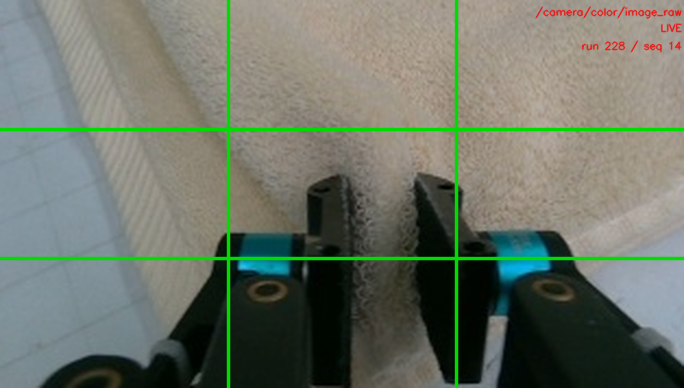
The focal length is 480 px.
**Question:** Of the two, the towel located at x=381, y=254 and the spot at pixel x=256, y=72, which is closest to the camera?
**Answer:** The towel located at x=381, y=254, I think.

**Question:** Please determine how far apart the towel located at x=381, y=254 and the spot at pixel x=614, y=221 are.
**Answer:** Around 2in.

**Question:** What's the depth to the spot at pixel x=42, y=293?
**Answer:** It's roughly 4in from the lens.

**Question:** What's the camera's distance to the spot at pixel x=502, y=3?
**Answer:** 6in from the camera.

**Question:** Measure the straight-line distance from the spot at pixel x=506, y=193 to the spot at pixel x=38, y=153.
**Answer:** They're about 5in apart.

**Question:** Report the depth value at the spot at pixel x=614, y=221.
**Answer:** It's 4in away.

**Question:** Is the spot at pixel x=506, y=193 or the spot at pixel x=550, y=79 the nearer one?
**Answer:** The nearer one is the spot at pixel x=506, y=193.

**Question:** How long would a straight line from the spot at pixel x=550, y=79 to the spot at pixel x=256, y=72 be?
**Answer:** That's roughly 3in.

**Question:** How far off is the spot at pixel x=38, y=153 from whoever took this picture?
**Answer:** Somewhere near 5in.

